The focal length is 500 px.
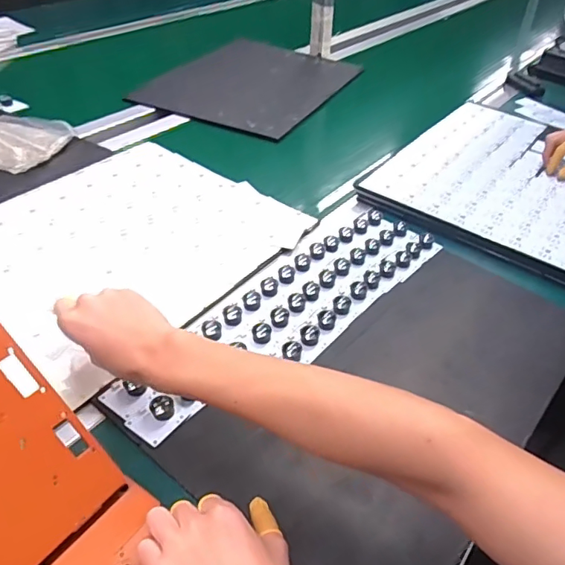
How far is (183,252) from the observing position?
698 mm

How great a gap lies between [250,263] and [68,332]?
0.28m

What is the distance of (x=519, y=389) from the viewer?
1.738ft

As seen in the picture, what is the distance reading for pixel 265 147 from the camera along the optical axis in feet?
3.27

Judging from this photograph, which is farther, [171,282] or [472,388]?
[171,282]

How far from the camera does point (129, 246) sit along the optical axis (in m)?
0.70

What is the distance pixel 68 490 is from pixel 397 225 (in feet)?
1.78

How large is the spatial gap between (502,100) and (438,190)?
2.211ft

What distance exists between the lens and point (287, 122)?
3.435 feet

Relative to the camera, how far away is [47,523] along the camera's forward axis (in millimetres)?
365

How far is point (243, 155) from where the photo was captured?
38.50 inches

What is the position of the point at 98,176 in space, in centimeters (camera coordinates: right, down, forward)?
(-28.4, -16.2, 82.7)

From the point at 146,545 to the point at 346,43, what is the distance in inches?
53.73

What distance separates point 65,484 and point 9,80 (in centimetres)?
117.5

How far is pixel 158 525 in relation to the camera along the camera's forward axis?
0.36m

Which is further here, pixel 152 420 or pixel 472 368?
pixel 472 368

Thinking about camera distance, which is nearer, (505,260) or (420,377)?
(420,377)

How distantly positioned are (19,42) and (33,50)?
6.6 cm

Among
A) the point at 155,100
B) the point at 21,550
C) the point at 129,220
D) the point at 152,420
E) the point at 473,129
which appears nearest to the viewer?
the point at 21,550

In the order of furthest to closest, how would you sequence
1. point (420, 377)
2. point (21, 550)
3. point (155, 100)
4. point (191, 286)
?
point (155, 100) > point (191, 286) > point (420, 377) > point (21, 550)

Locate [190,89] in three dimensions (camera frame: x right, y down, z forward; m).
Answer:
(-0.194, -0.415, 1.149)

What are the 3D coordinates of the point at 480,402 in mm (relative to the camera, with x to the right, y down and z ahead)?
(215, 130, 522)

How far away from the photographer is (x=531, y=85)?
1230 mm
